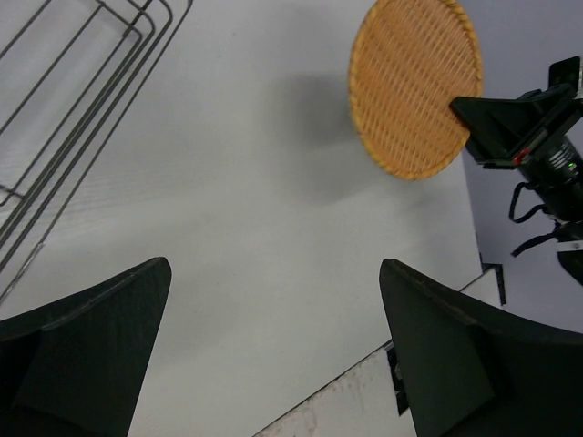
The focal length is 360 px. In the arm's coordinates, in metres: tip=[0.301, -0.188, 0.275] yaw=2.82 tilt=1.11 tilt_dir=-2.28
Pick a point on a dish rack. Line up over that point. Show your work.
Dish rack: at (77, 58)
Spot straight below the gripper: (128, 259)
Error right in the picture ~ -0.056 m
Error up in the picture ~ 0.188 m
Picture right, in the arm's axes = (cos(yaw), sin(yaw)) = (cos(2.82), sin(2.82)) = (-0.949, 0.316)
Picture up, in the arm's axes = (-sin(yaw), cos(yaw)) = (-0.316, -0.949)
Move = error right * picture right + error up * picture up = -0.056 * (-0.949, 0.316) + 0.188 * (-0.316, -0.949) = (-0.006, -0.196) m
New position = tip + move = (0.301, -0.188) + (-0.006, -0.196) = (0.295, -0.384) m
Length of the move = sqrt((-0.006)**2 + (-0.196)**2) = 0.196 m
Lined up before the move (within 0.02 m)? 0.196 >= 0.02, so no
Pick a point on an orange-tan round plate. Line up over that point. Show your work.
Orange-tan round plate: at (415, 59)
Spot straight below the gripper: (128, 259)
Error right in the picture ~ 0.201 m
Error up in the picture ~ 0.189 m
Picture right, in the arm's axes = (cos(yaw), sin(yaw)) = (cos(2.82), sin(2.82)) = (-0.949, 0.316)
Picture up, in the arm's axes = (-sin(yaw), cos(yaw)) = (-0.316, -0.949)
Move = error right * picture right + error up * picture up = 0.201 * (-0.949, 0.316) + 0.189 * (-0.316, -0.949) = (-0.250, -0.116) m
New position = tip + move = (0.301, -0.188) + (-0.250, -0.116) = (0.051, -0.304) m
Length of the move = sqrt((-0.250)**2 + (-0.116)**2) = 0.276 m
Lined up before the move (within 0.02 m)? 0.276 >= 0.02, so no
